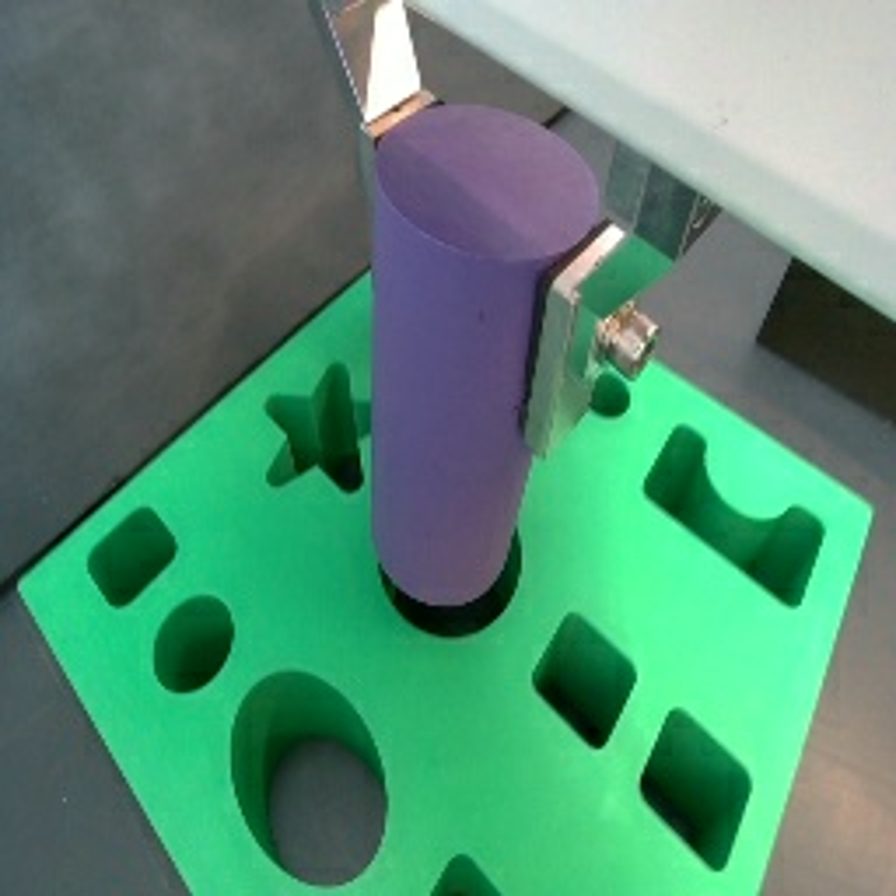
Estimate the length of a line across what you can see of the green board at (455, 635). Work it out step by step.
True span ≈ 25.7 cm
Edge pixels: (78, 528), (801, 735)
Span in the image = sqrt((801 - 78)^2 + (735 - 528)^2) = 752 px
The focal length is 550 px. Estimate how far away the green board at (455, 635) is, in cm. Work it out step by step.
Depth = focal length * true span / span in the image = 550 * 25.7 / 752 = 18.8 cm
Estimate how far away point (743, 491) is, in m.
0.216
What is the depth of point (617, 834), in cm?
15.7
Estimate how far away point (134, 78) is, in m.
0.278
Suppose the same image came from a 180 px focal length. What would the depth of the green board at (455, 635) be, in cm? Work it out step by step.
Depth = focal length * true span / span in the image = 180 * 25.7 / 752 = 6.2 cm
